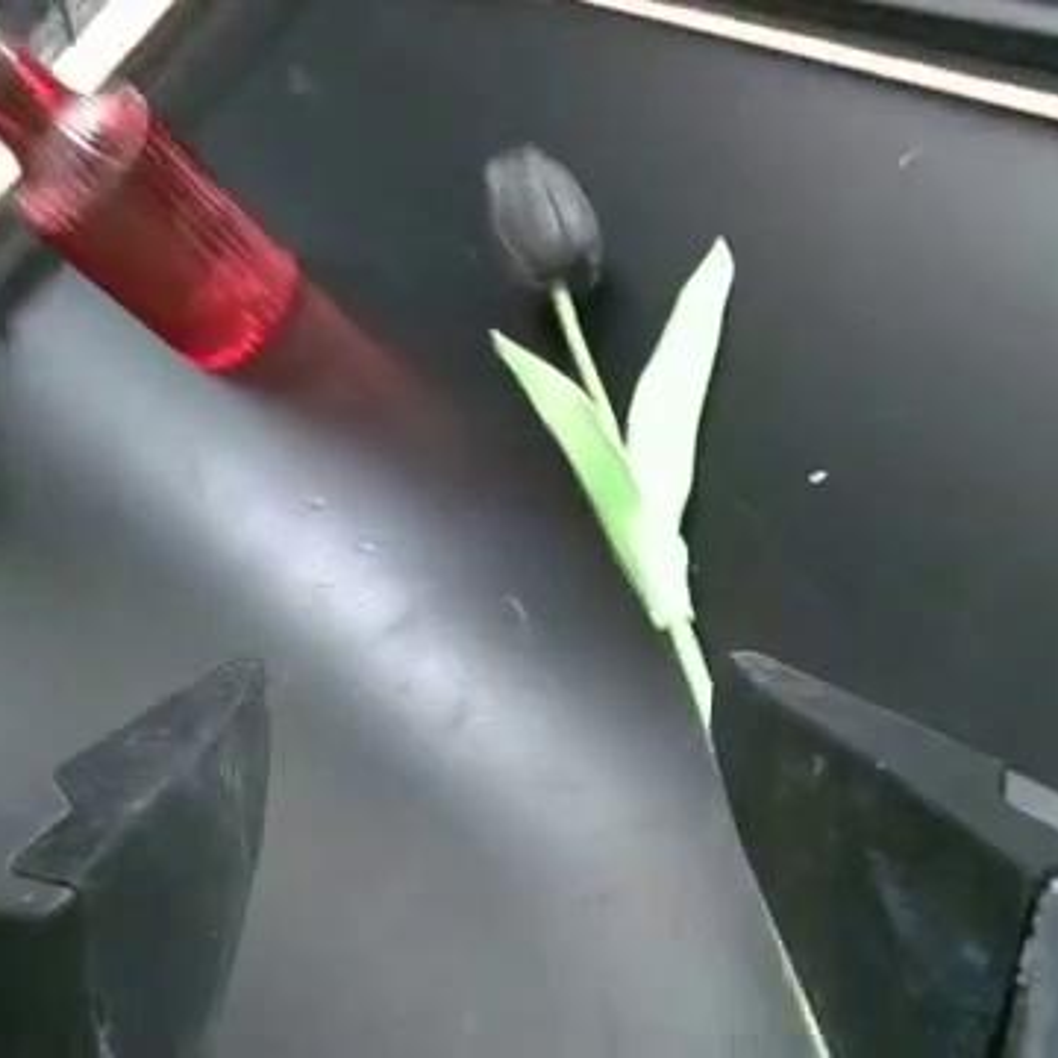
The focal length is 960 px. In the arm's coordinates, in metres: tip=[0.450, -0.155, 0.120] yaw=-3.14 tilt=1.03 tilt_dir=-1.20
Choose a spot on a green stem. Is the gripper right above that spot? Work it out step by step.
Green stem: at (559, 292)
Where the gripper would land: (775, 886)
Gap right in the picture: about -0.031 m
Gap up in the picture: about 0.176 m
Picture right, in the arm's axes = (cos(yaw), sin(yaw)) = (cos(-3.14), sin(-3.14)) = (-1.000, -0.002)
Picture up, in the arm's axes = (-sin(yaw), cos(yaw)) = (0.002, -1.000)
Move = gap right * picture right + gap up * picture up = -0.031 * (-1.000, -0.002) + 0.176 * (0.002, -1.000) = (0.031, -0.176) m
Goal = tip + move = (0.450, -0.155) + (0.031, -0.176) = (0.481, -0.331) m
Length of the move = sqrt(0.031^2 + (-0.176)^2) = 0.179 m
Lined up (within 0.02 m)? 0.179 >= 0.02, so no
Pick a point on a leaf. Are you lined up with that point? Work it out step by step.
Leaf: at (677, 380)
Where the gripper would land: (775, 886)
Gap right in the picture: about -0.001 m
Gap up in the picture: about 0.132 m
Picture right, in the arm's axes = (cos(yaw), sin(yaw)) = (cos(-3.14), sin(-3.14)) = (-1.000, -0.002)
Picture up, in the arm's axes = (-sin(yaw), cos(yaw)) = (0.002, -1.000)
Move = gap right * picture right + gap up * picture up = -0.001 * (-1.000, -0.002) + 0.132 * (0.002, -1.000) = (0.001, -0.132) m
Goal = tip + move = (0.450, -0.155) + (0.001, -0.132) = (0.451, -0.287) m
Length of the move = sqrt(0.001^2 + (-0.132)^2) = 0.132 m
Lined up (within 0.02 m)? 0.132 >= 0.02, so no
